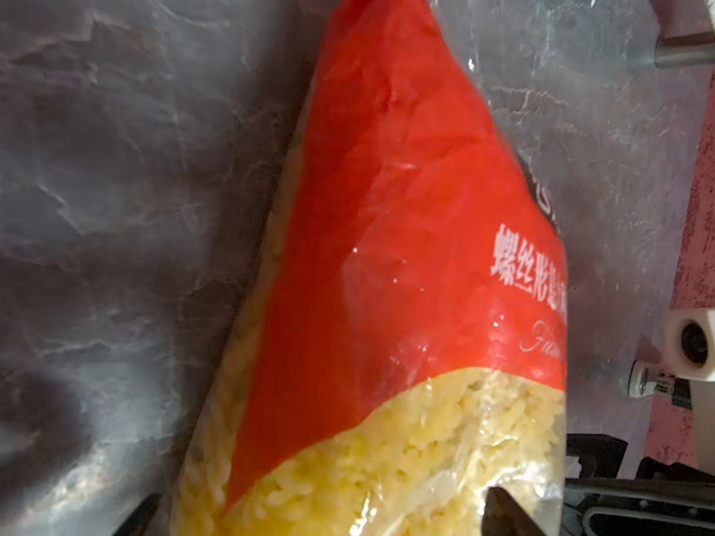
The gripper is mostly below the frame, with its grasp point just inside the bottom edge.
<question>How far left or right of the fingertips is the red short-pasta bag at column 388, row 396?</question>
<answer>0.014 meters right</answer>
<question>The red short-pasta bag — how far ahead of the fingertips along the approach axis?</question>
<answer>0.015 meters</answer>
